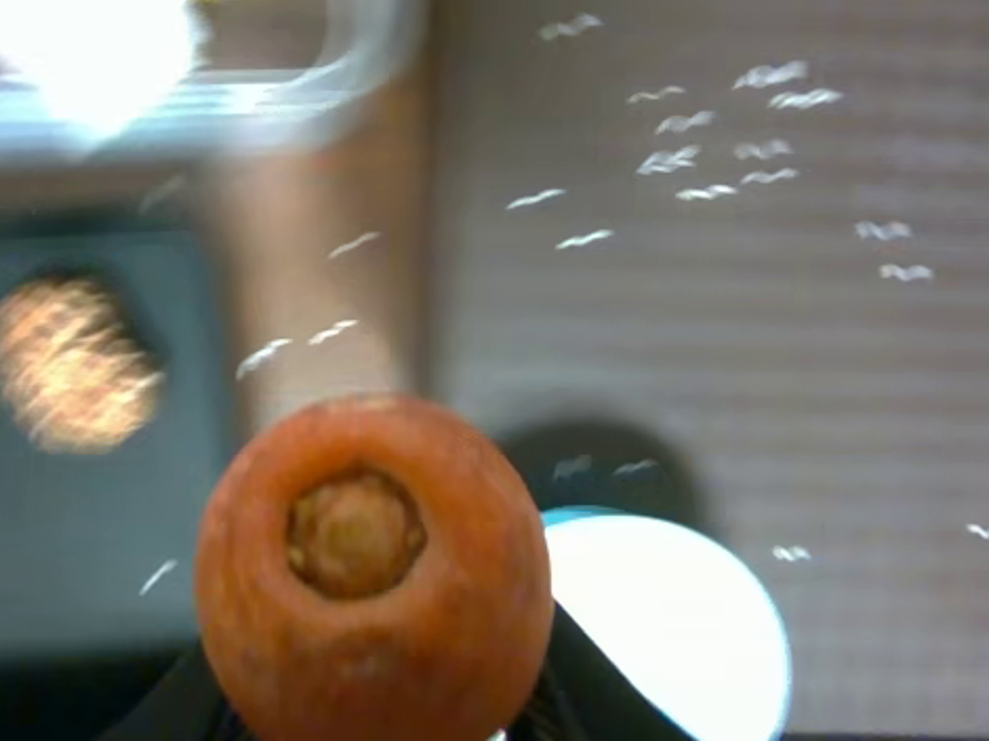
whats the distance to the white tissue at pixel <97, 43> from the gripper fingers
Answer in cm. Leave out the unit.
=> 22.8
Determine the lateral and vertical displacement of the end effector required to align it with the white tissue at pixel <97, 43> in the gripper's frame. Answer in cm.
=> left: 10.4, then up: 6.8
